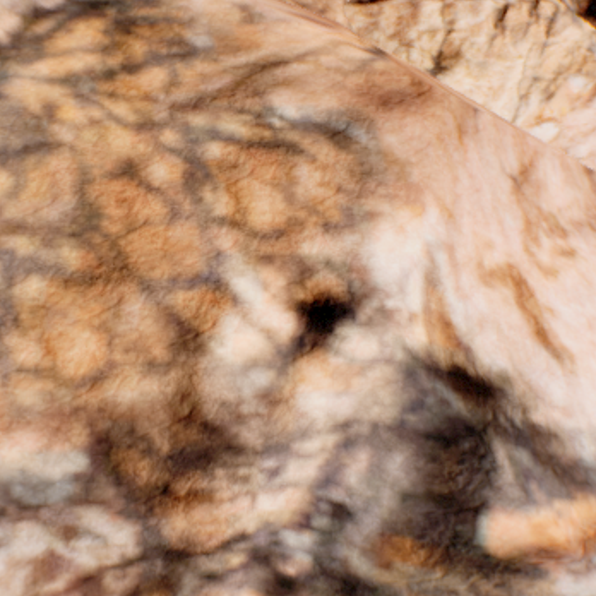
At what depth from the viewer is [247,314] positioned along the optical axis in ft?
7.64

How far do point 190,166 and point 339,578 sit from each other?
2091mm

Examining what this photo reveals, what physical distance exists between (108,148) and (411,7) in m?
5.20

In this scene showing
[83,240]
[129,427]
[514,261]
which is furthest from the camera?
[514,261]

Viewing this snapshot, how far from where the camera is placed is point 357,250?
2.52m

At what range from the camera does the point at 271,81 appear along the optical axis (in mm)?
2935

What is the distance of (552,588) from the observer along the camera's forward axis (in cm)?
256

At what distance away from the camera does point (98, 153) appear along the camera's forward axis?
8.36ft

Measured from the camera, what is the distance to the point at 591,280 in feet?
11.6

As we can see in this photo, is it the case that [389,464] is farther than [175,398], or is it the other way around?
[389,464]

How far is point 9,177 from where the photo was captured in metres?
2.48

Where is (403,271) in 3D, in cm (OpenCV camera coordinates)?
(45, -12, 252)

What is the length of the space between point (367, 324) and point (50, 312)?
1.35m

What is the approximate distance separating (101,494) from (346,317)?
1274mm

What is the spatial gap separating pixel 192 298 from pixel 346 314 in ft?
2.17

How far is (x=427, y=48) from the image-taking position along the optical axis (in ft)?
21.1

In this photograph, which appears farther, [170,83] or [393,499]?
[170,83]

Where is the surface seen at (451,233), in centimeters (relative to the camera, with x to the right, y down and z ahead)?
(73, -32, 280)

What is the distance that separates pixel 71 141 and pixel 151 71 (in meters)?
0.65

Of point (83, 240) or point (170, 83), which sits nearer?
point (83, 240)

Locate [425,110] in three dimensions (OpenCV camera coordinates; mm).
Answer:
(643, -985, 2944)

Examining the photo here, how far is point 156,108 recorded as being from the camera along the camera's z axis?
2740 millimetres

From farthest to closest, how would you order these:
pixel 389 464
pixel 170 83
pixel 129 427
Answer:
pixel 170 83 → pixel 389 464 → pixel 129 427
